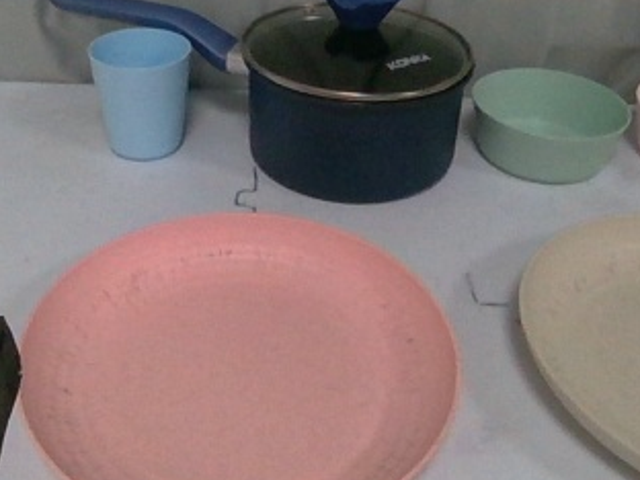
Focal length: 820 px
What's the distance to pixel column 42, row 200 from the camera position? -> about 22.7in
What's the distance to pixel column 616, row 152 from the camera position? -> about 26.6in
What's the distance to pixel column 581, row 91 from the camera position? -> about 26.8in
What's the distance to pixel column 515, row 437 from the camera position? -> about 17.0in
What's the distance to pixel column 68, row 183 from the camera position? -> about 23.5in
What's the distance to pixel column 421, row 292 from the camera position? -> about 18.5in
